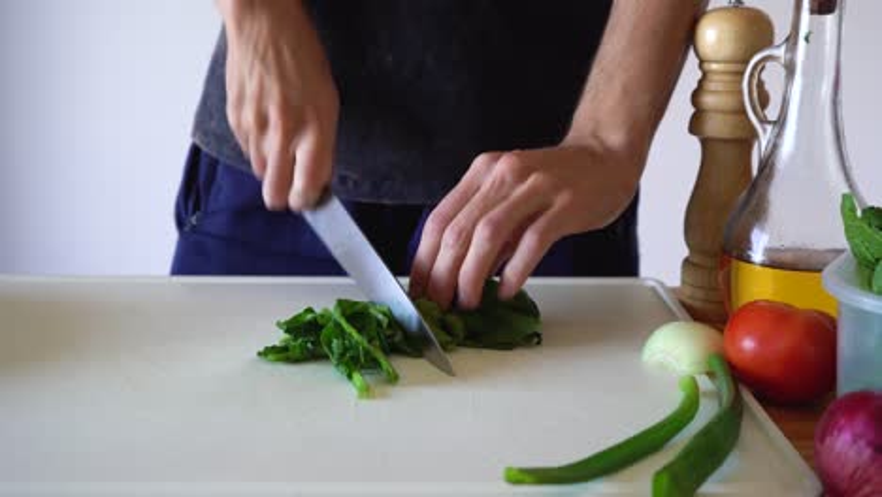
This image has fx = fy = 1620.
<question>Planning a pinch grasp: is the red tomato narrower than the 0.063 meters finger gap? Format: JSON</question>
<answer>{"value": false}</answer>
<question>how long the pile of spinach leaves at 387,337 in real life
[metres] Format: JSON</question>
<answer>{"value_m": 0.202}</answer>
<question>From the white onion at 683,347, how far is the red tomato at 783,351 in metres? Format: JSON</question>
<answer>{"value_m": 0.083}</answer>
